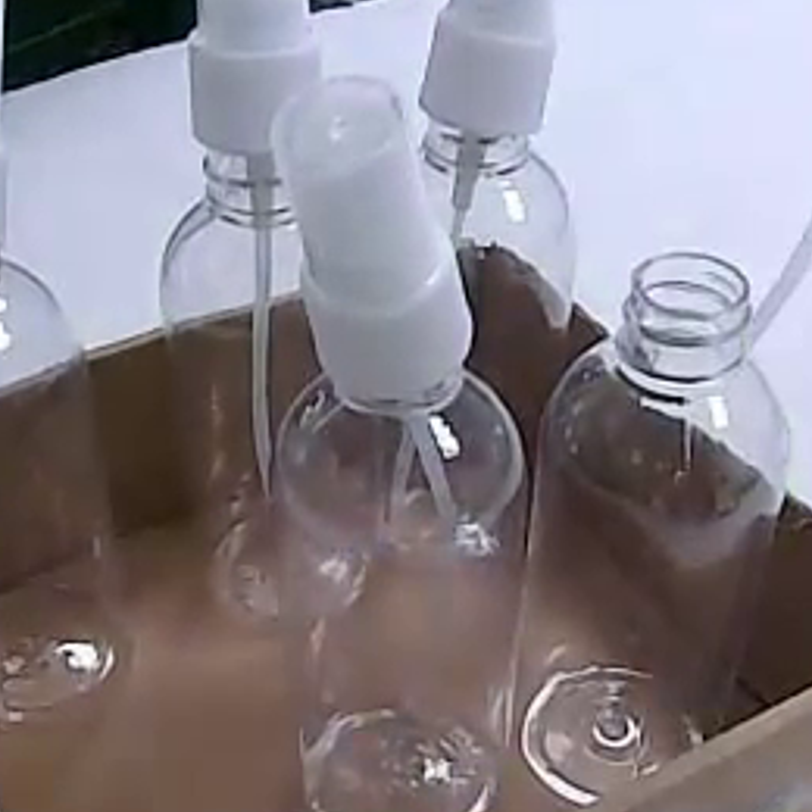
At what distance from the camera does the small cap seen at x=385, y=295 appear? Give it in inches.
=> Measured from the camera, the small cap seen at x=385, y=295 is 7.9 inches away.
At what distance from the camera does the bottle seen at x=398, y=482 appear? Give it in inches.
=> Measured from the camera, the bottle seen at x=398, y=482 is 8.5 inches away.
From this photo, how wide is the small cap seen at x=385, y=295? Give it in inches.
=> The small cap seen at x=385, y=295 has a width of 0.7 inches.
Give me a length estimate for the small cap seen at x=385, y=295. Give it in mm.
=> End to end, the small cap seen at x=385, y=295 spans about 47 millimeters.
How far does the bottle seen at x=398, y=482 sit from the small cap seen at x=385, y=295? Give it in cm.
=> A straight line from the small cap seen at x=385, y=295 to the bottle seen at x=398, y=482 would be 3.1 centimeters long.
